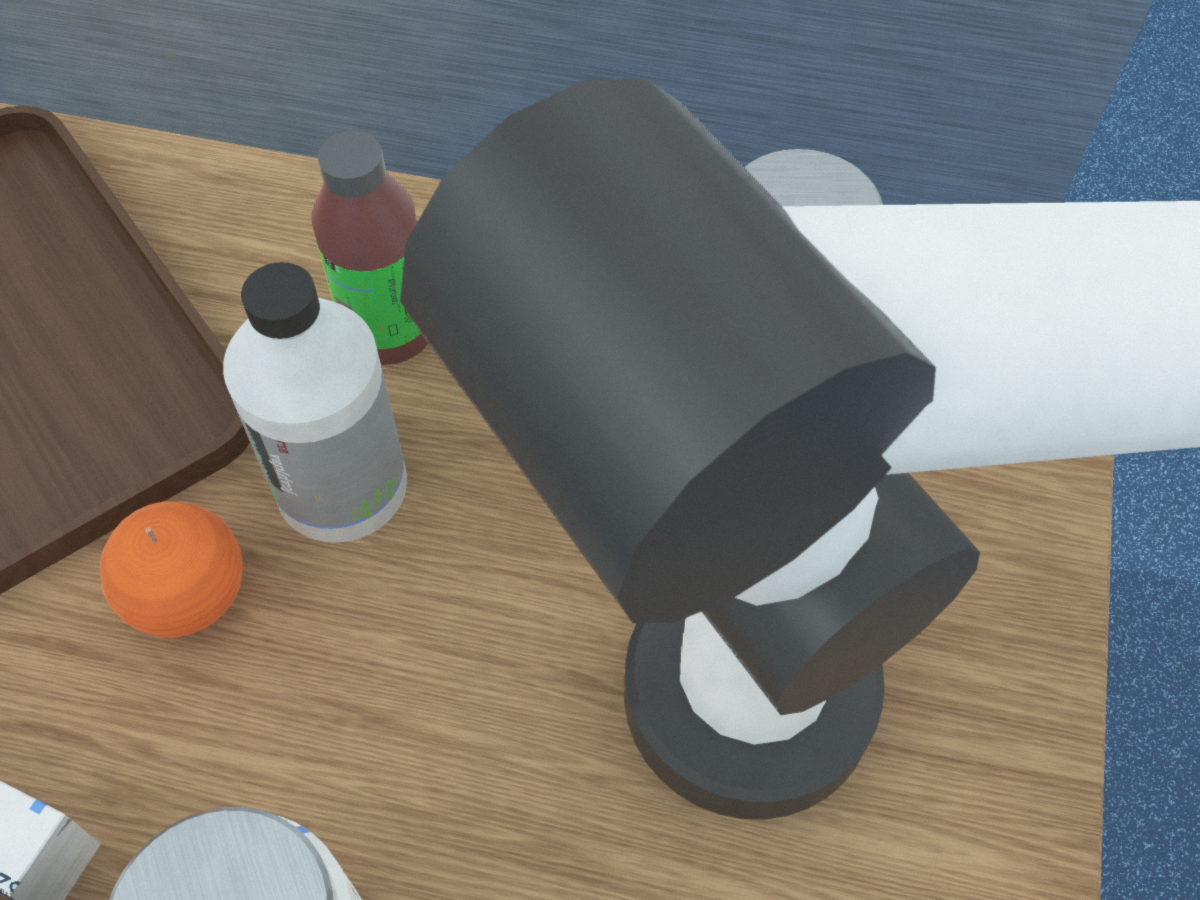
Question: Find the difference in distance from the camera, the surface at 1144,577 versus the surface at 1007,477.
(1) 40 centimetres
(2) 21 centimetres
(3) 11 centimetres
(4) 78 centimetres
Answer: 4

Question: Under 100 centimetres from the camera, the bottle seen at 315,407?
(1) No
(2) Yes
Answer: 2

Question: Please determine whether the surface at 833,594 is closer to the camera than the surface at 708,410.
(1) Yes
(2) No
Answer: 2

